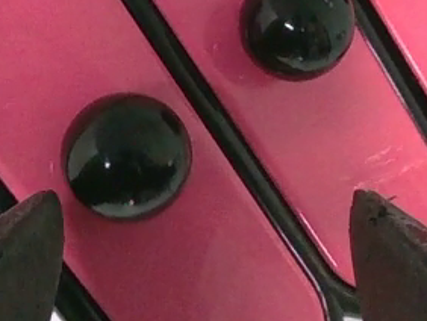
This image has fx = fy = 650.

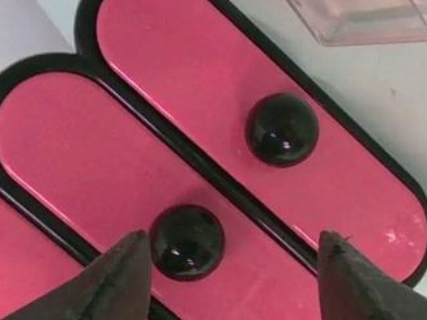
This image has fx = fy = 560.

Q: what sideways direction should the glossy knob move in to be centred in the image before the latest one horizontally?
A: right
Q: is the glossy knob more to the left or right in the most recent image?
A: right
